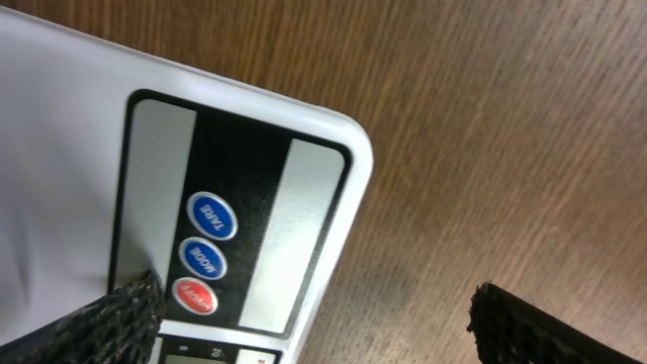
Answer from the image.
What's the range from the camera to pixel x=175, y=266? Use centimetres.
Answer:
The estimated depth of pixel x=175, y=266 from the camera is 9.4 centimetres.
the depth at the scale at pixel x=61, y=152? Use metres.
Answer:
Along the camera's viewing axis, the scale at pixel x=61, y=152 is 0.079 metres out.
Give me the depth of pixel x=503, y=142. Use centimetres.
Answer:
In this image, the depth of pixel x=503, y=142 is roughly 10.1 centimetres.
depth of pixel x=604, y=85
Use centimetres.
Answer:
The estimated depth of pixel x=604, y=85 from the camera is 9.5 centimetres.
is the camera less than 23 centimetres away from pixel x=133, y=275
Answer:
yes
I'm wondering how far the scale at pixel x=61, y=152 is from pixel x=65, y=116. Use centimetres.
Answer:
Measured point to point, pixel x=65, y=116 and the scale at pixel x=61, y=152 are 0.9 centimetres apart.
